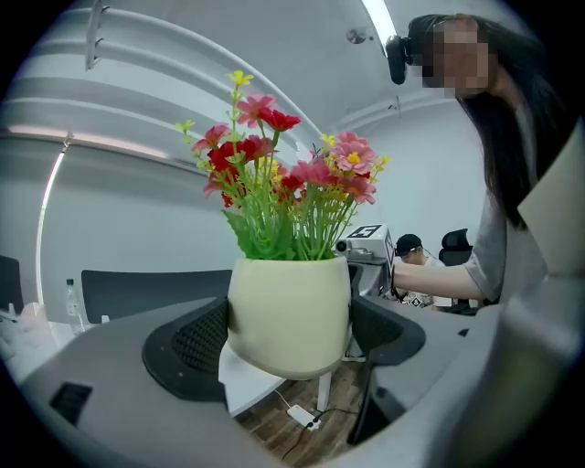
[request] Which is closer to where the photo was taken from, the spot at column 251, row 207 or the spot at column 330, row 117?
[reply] Looking at the spot at column 251, row 207 and the spot at column 330, row 117, the camera sits closer to the spot at column 251, row 207.
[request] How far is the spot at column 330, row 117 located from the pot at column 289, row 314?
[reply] The distance of the spot at column 330, row 117 from the pot at column 289, row 314 is about 2132 mm.
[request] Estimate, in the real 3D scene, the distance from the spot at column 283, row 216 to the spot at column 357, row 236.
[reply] The spot at column 357, row 236 lies at a distance from the spot at column 283, row 216 of about 187 mm.
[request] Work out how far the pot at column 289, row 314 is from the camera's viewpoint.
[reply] The distance between the lens and the pot at column 289, row 314 is 58 mm.
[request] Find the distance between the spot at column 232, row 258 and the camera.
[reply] Relative to the camera, the spot at column 232, row 258 sits at a depth of 1069 mm.
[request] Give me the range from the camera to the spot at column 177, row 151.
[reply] In this image, the depth of the spot at column 177, row 151 is roughly 708 mm.
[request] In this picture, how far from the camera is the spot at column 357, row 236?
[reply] Looking through the camera, the spot at column 357, row 236 is about 222 mm away.
